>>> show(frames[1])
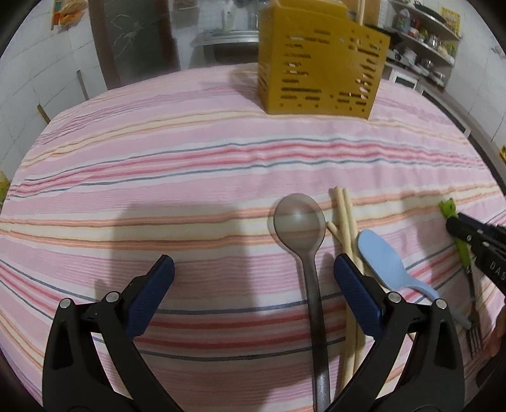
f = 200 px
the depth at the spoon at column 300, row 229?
0.13 meters
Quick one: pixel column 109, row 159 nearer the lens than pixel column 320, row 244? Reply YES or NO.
NO
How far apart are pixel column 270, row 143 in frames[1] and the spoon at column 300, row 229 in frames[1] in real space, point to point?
0.09 meters
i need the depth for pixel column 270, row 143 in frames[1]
0.18 meters
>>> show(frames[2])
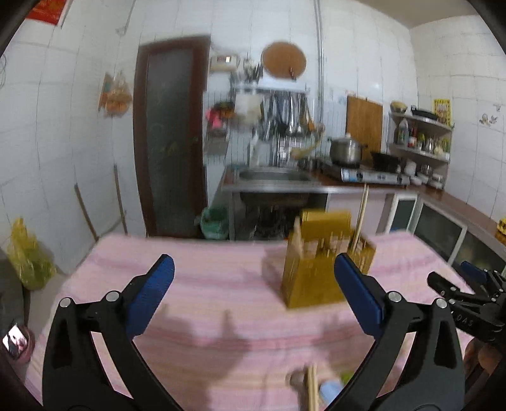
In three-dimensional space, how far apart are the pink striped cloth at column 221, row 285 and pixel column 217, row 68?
1.49 meters
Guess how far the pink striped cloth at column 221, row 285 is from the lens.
0.38 meters
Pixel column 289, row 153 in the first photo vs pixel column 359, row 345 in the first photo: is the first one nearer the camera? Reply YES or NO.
NO
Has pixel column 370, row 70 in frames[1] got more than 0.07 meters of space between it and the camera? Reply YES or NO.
YES
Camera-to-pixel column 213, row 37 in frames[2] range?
1.14 meters
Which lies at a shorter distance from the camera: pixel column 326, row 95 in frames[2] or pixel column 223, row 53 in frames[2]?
Pixel column 223, row 53 in frames[2]
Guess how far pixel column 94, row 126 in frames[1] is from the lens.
0.21 meters
